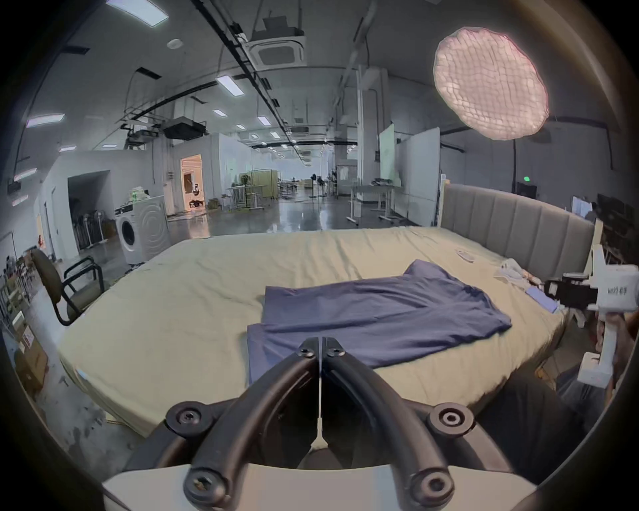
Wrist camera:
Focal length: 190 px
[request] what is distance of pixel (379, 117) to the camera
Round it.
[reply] 5.0 m.
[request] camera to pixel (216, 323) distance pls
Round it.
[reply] 0.4 m.
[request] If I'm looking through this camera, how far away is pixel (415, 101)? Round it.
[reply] 5.2 m.
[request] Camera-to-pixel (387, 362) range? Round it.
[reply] 0.3 m.
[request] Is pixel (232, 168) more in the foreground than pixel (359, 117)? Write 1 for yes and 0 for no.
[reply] 0
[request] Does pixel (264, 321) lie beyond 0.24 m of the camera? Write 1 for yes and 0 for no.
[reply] 1
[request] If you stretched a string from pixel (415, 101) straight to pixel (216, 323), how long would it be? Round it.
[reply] 9.0 m.
